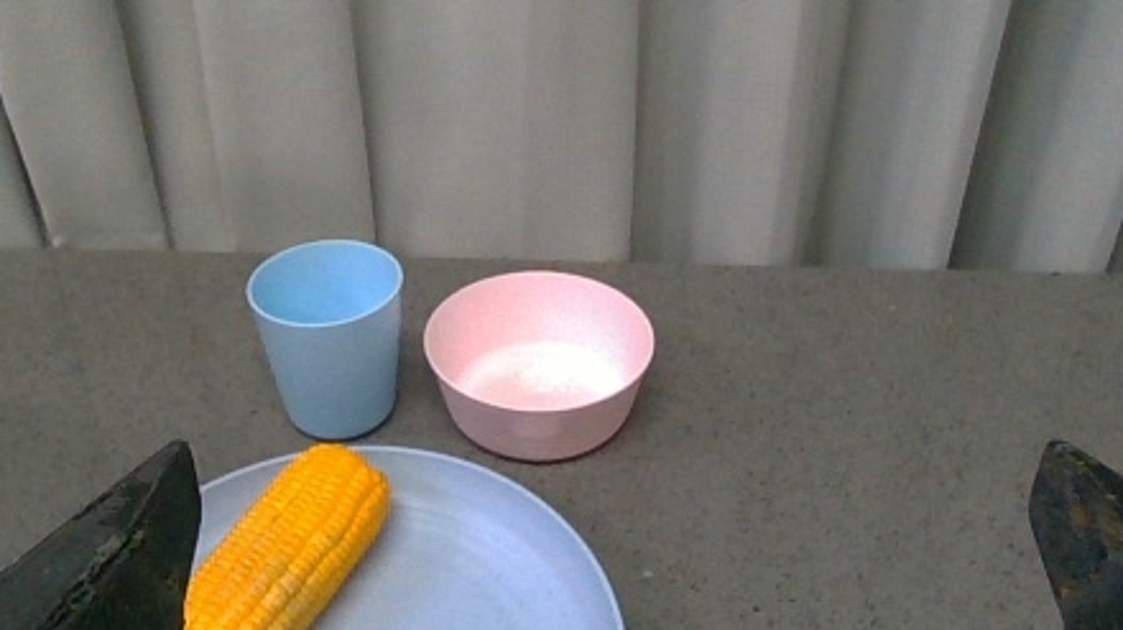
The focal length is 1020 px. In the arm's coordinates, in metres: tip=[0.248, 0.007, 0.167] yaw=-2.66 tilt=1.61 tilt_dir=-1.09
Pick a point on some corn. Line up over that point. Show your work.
Corn: at (315, 521)
Spot straight below the gripper: below the image
Error right in the image ≈ -0.096 m
Error up in the image ≈ 0.235 m
Image right, in the arm's axes = (cos(yaw), sin(yaw)) = (cos(-2.66), sin(-2.66)) = (-0.886, -0.463)
Image up, in the arm's axes = (-sin(yaw), cos(yaw)) = (0.463, -0.886)
Move = error right · image right + error up · image up = -0.096 · (-0.886, -0.463) + 0.235 · (0.463, -0.886) = (0.194, -0.164) m
New position = tip + move = (0.248, 0.007) + (0.194, -0.164) = (0.442, -0.157) m
Length of the move = √(0.194² + (-0.164)²) = 0.254 m
Lined up to begin with (within 0.02 m)? 0.254 ≥ 0.02, so no
